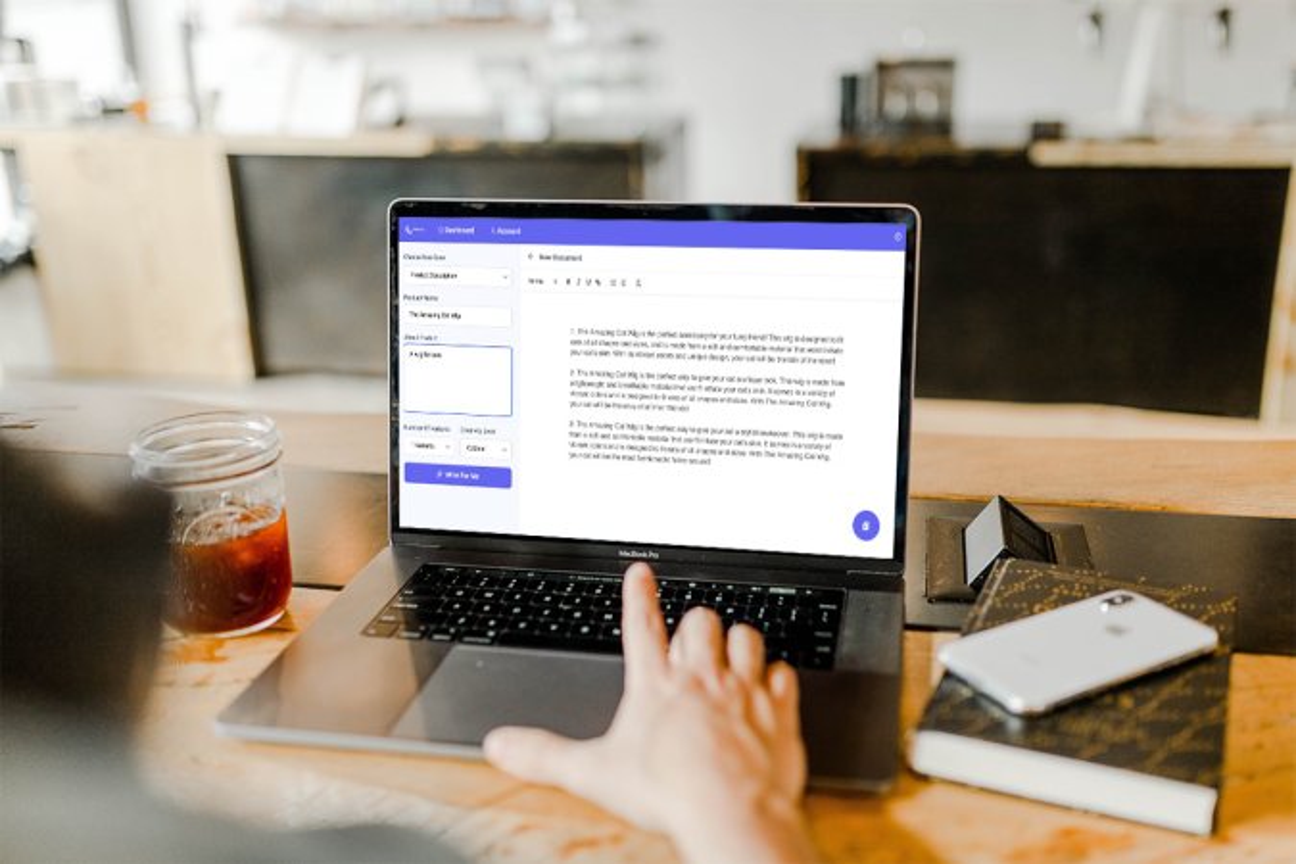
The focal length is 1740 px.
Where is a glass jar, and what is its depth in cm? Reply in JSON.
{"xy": [221, 519], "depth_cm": 99.6}
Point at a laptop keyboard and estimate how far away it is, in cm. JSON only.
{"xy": [600, 611], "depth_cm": 97.1}
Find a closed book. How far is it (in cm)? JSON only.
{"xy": [1101, 730], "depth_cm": 82.7}
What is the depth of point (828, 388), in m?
1.001
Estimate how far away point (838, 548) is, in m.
1.008
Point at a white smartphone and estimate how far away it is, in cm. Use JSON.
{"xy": [1076, 649], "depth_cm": 87.6}
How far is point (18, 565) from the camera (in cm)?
78.3
